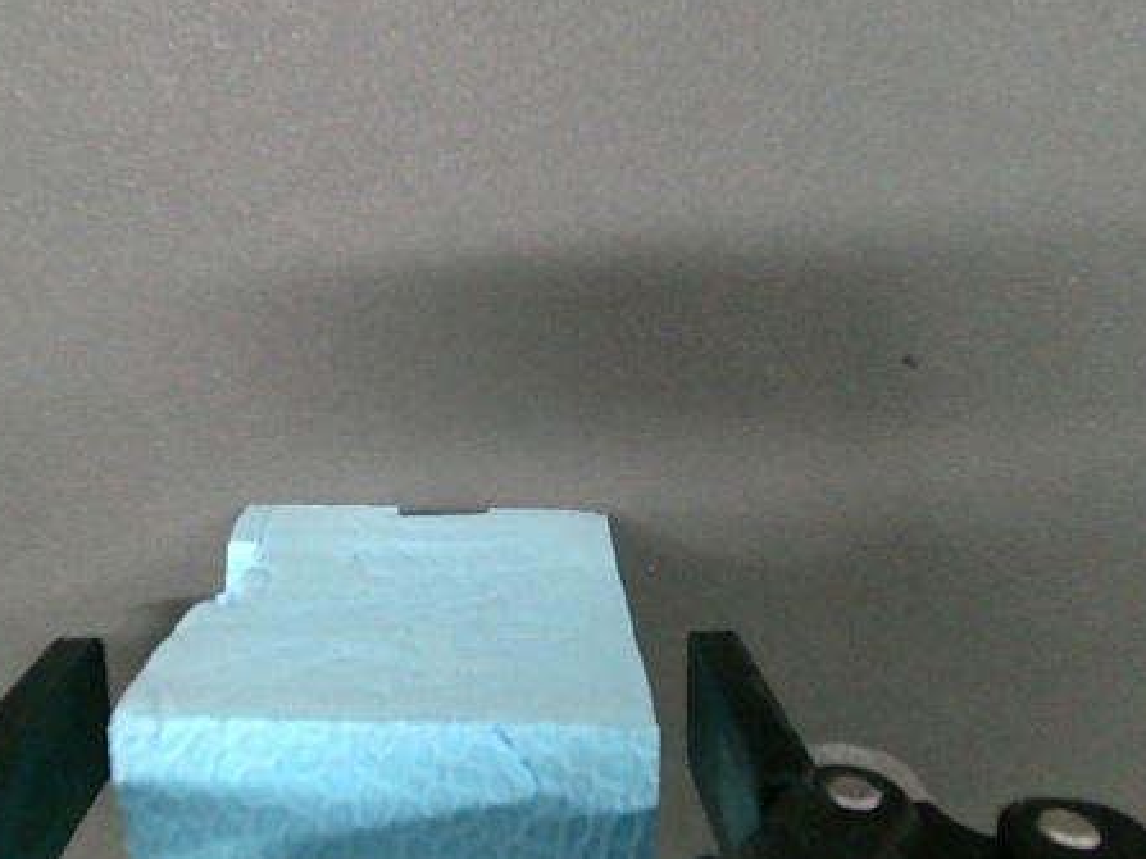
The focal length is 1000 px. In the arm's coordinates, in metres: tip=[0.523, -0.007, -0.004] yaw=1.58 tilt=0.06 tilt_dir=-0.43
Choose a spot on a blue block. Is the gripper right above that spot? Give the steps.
Blue block: pixel (393, 726)
Going straight down, the gripper lands at: (402, 699)
Gap right in the image ≈ 0.005 m
Gap up in the image ≈ 0.029 m, after correcting for the viewing angle (in raw pixels, the point is below the landing spot)
Image right, in the arm's axes = (cos(yaw), sin(yaw)) = (cos(1.58), sin(1.58)) = (-0.009, 1.000)
Image up, in the arm's axes = (-sin(yaw), cos(yaw)) = (-1.000, -0.009)
Move = gap right × image right + gap up × image up = 0.005 × (-0.009, 1.000) + 0.029 × (-1.000, -0.009) = (-0.029, 0.005) m
New position = tip + move = (0.523, -0.007) + (-0.029, 0.005) = (0.494, -0.002) m
Distance to move = √((-0.029)² + 0.005²) = 0.029 m
Lined up (within 0.02 m)? 0.029 ≥ 0.02, so no
